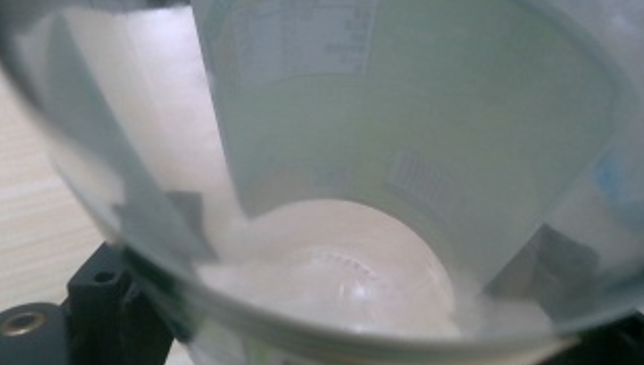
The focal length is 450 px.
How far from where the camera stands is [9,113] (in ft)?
0.968

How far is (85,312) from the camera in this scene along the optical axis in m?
0.065

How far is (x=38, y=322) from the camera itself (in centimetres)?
5.9

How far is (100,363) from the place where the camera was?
65 millimetres

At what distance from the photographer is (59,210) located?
9.52 inches

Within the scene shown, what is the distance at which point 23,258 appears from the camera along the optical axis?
0.709ft

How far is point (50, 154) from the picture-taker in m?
0.267
